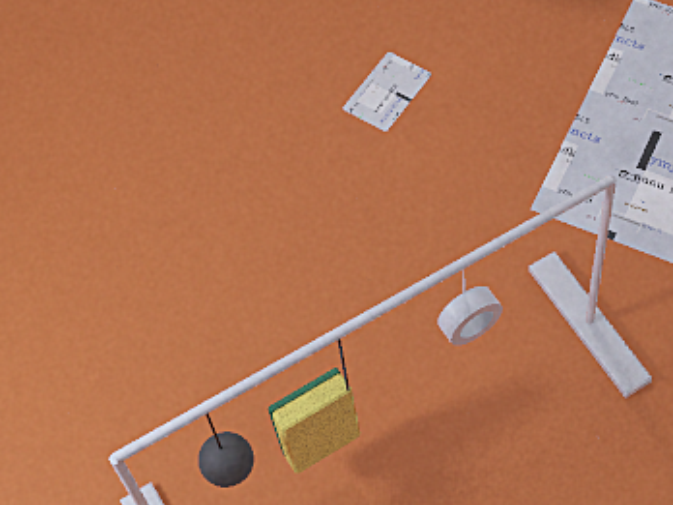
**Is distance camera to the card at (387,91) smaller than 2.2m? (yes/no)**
yes

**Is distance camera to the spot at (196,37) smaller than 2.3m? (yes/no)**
yes

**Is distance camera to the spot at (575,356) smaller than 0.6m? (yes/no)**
no

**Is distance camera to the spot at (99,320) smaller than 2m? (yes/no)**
yes

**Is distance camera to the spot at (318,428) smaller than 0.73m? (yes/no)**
no

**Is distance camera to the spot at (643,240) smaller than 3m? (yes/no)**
yes

